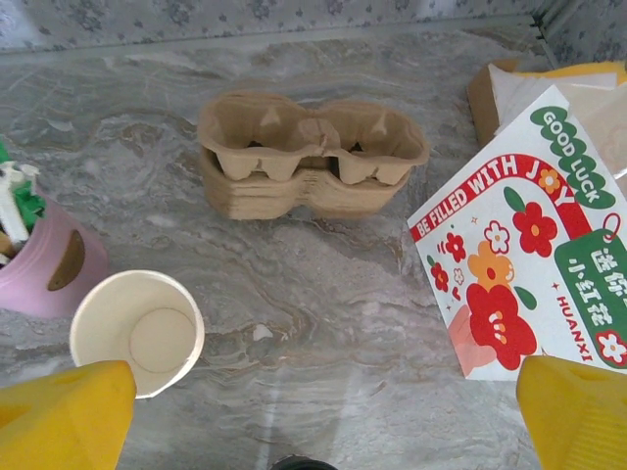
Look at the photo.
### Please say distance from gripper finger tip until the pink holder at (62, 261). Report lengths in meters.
about 0.326 meters

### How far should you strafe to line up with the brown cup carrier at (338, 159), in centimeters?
right 1.4 centimeters

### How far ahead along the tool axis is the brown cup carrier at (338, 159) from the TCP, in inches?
about 11.3 inches

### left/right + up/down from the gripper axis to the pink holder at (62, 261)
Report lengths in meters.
left 0.226 meters, down 0.091 meters

